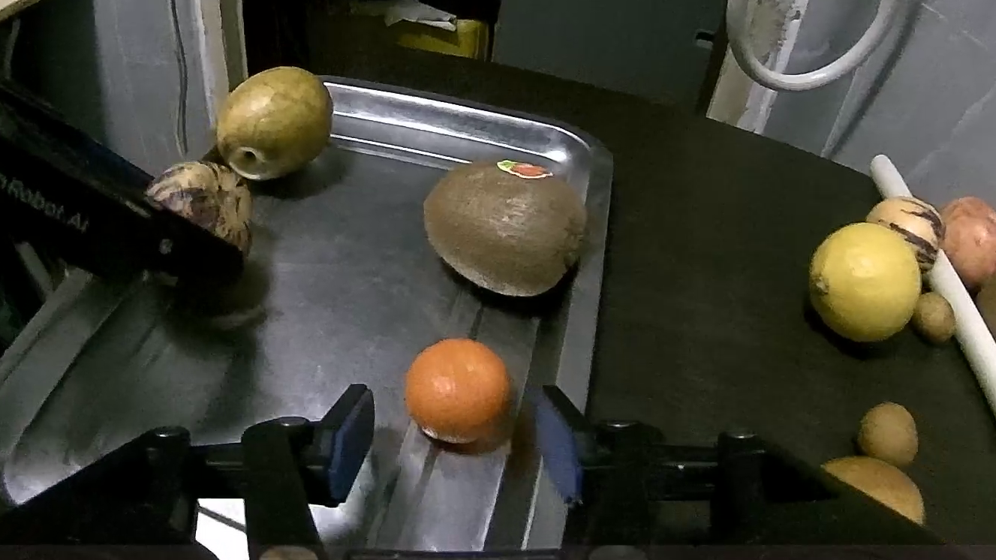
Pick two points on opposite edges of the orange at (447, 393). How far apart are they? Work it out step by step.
Actual span ≈ 3.1 cm
Edge pixels: (404, 391), (515, 397)
Span in the image = √((515 − 404)² + (397 − 391)²) = 111 px
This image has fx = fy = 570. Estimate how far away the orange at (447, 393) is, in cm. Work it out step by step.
Depth = focal length × actual span / span in the image = 570 × 3.1 / 111 = 15.9 cm
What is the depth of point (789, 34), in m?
0.516
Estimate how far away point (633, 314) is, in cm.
22.7
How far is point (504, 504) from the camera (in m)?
0.161
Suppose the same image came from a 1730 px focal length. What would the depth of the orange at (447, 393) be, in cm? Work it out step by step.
Depth = focal length × actual span / span in the image = 1730 × 3.1 / 111 = 48.3 cm
